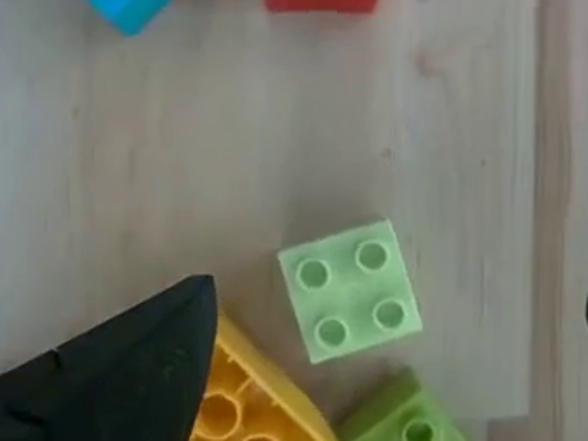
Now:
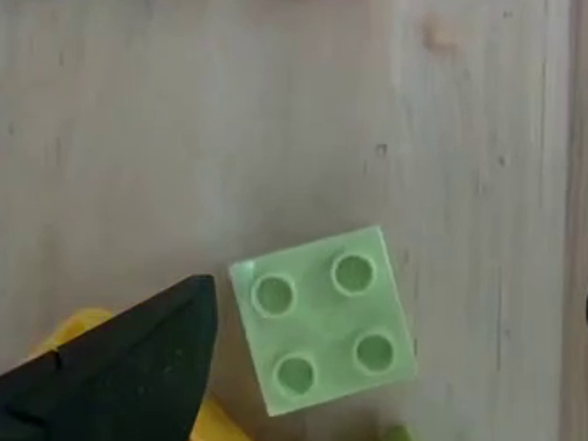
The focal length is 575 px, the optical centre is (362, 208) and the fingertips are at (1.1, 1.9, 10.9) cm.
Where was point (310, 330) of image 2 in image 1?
[341, 299]
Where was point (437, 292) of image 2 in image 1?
[434, 266]
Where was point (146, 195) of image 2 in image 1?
[204, 195]
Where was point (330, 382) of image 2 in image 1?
[358, 337]
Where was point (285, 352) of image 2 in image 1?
[323, 316]
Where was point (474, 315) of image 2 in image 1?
[463, 283]
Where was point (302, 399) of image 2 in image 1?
[337, 350]
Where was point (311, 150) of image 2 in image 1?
[332, 157]
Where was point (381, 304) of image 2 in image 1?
[393, 279]
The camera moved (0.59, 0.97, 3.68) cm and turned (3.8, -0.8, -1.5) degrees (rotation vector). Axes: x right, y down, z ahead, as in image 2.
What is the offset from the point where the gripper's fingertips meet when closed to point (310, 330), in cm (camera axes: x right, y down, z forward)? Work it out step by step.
Same point in image 1: (341, 299)
Lens distortion: small
Corrected for the turn = (341, 299) rotated by (-3.8, 0.8, 1.5) degrees = (346, 338)
Shift in x = 346 - 310 = 36 px
Pixels from centre = 346 - 362 = -16 px
Depth = (focal length * move right - pixels from centre * move ahead) / shift = (575 * 0.59 - (-16) * 3.68) / 36 = (339.25 - (-58.88)) / 36 = 398.13 / 36 = 11.1 cm
Right of the camera = (x - centre x) * depth / focal length = (310 - 362) * 11.1 / 575 = -1.0 cm
Down from the camera = (y - centre y) * depth / focal length = (330 - 208) * 11.1 / 575 = 2.4 cm
From the fingertips = (right, down, depth) - fingertips = (-1.0, 2.4, 11.1) - (1.1, 1.9, 10.9) = (-2.1, 0.5, 0.2) cm
Between the fingers? maybe
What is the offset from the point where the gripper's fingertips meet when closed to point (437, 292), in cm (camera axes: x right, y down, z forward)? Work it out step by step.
Same point in image 1: (434, 266)
Lens distortion: small
Corrected for the turn = (434, 266) rotated by (-3.8, 0.8, 1.5) degrees = (441, 307)
Shift in y = 307 - 292 = 15 px
Pixels from centre = 307 - 208 = 99 px
Depth = (focal length * move down - pixels from centre * move ahead) / shift = (575 * 0.97 - 99 * 3.68) / 15 = (557.75 - 364.32) / 15 = 193.43 / 15 = 12.9 cm
Right of the camera = (x - centre x) * depth / focal length = (437 - 362) * 12.9 / 575 = 1.7 cm
Down from the camera = (y - centre y) * depth / focal length = (292 - 208) * 12.9 / 575 = 1.9 cm
From the fingertips = (right, down, depth) - fingertips = (1.7, 1.9, 12.9) - (1.1, 1.9, 10.9) = (0.6, 0.0, 2.0) cm
Between the fingers? no
